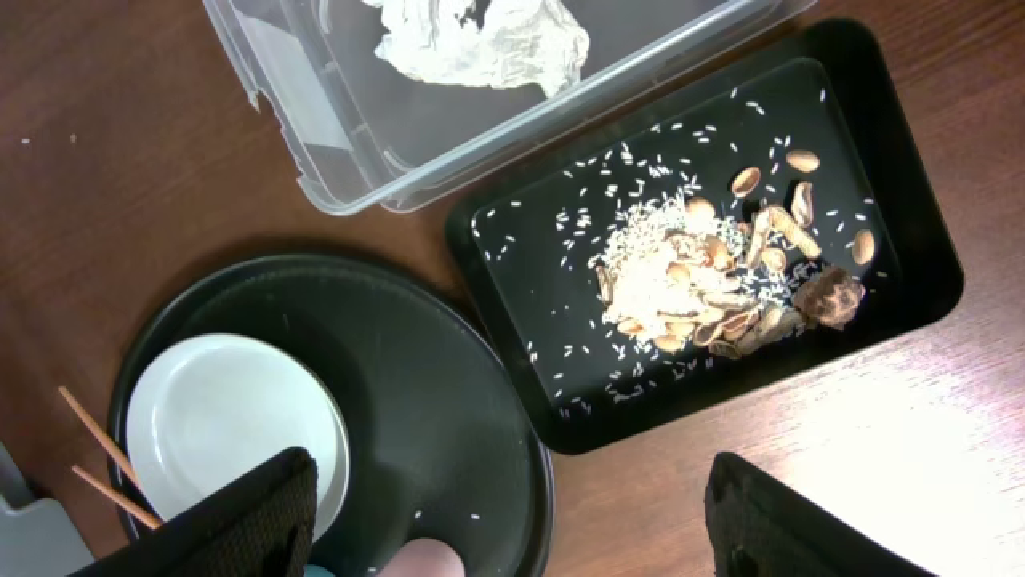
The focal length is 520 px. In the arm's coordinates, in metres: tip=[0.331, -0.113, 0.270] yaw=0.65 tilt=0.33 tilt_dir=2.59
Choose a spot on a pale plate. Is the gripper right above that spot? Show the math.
Pale plate: pixel (229, 403)
Spot straight below the gripper: (559, 292)
Offset right in the picture ~ -0.261 m
Offset up in the picture ~ -0.096 m
Picture right, in the arm's axes = (cos(yaw), sin(yaw)) = (cos(0.65), sin(0.65)) = (0.796, 0.605)
Picture up, in the arm's axes = (-sin(yaw), cos(yaw)) = (-0.605, 0.796)
Move = offset right * picture right + offset up * picture up = -0.261 * (0.796, 0.605) + (-0.096) * (-0.605, 0.796) = (-0.150, -0.234) m
Goal = tip + move = (0.331, -0.113) + (-0.150, -0.234) = (0.181, -0.347) m
Length of the move = sqrt((-0.150)**2 + (-0.234)**2) = 0.278 m
Lined up (within 0.02 m)? 0.278 >= 0.02, so no
